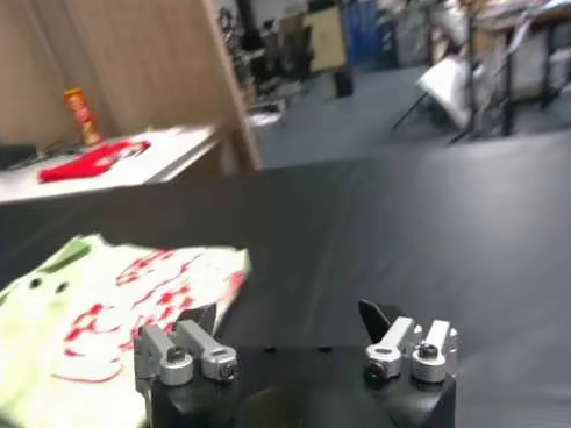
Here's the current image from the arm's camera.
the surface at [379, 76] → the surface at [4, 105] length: 503 centimetres
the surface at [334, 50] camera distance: 710 centimetres
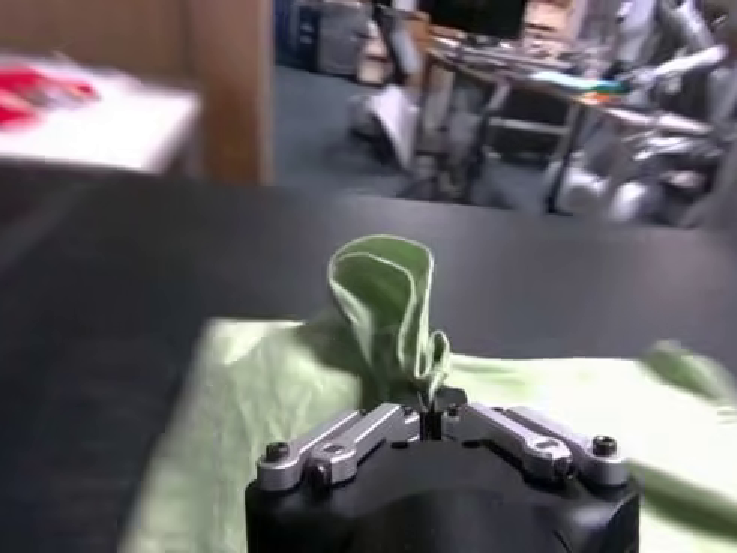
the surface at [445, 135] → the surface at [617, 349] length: 205 centimetres
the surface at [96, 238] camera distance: 45 centimetres
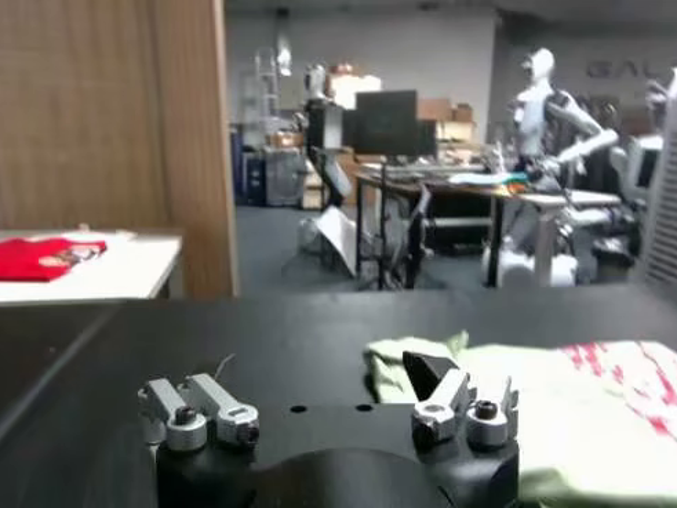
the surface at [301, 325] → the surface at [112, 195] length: 105 centimetres
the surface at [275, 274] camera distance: 344 centimetres
